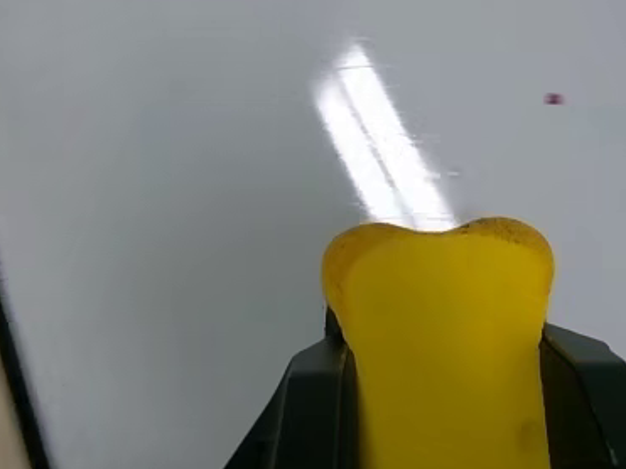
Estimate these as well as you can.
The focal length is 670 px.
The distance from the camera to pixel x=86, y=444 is 12.2 centimeters.
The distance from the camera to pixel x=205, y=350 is 12.4 centimeters.
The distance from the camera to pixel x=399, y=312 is 8.9 centimeters.
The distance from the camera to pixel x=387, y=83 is 13.8 centimeters.
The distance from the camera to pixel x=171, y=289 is 12.9 centimeters.
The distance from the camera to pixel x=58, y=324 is 13.0 centimeters.
